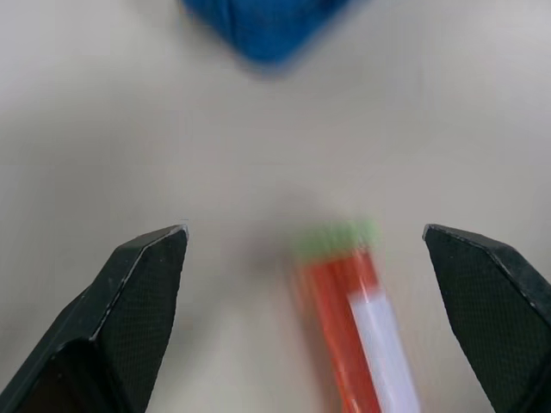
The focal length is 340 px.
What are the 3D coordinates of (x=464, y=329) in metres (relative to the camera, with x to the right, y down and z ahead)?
(0.046, 0.029, 0.081)

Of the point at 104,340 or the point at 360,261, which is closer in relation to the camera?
the point at 104,340

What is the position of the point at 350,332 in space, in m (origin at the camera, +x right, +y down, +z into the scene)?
(0.029, 0.048, 0.130)

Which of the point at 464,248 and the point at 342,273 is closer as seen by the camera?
the point at 464,248

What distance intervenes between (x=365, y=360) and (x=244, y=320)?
5.0 centimetres

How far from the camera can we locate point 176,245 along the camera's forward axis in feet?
0.300

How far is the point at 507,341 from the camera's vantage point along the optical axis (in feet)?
0.216

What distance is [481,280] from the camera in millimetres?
74

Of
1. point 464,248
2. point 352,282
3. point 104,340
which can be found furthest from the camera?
point 352,282

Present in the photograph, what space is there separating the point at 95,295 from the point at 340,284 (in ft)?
0.301

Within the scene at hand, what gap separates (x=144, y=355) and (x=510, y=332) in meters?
0.072

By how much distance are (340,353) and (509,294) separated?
3.18 inches

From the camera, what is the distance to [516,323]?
6.3 cm

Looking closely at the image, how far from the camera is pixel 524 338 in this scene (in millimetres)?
61

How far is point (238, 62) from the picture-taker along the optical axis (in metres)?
0.182

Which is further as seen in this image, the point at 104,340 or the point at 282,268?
the point at 282,268

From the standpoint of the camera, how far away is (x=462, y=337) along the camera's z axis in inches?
3.22

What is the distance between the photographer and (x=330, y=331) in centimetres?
13.4

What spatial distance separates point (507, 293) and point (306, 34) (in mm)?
166

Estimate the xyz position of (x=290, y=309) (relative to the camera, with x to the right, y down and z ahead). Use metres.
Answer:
(0.007, 0.043, 0.144)

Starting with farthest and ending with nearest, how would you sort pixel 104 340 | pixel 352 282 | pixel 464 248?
pixel 352 282, pixel 464 248, pixel 104 340

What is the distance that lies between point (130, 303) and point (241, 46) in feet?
0.487

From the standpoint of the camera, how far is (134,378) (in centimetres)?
6.5
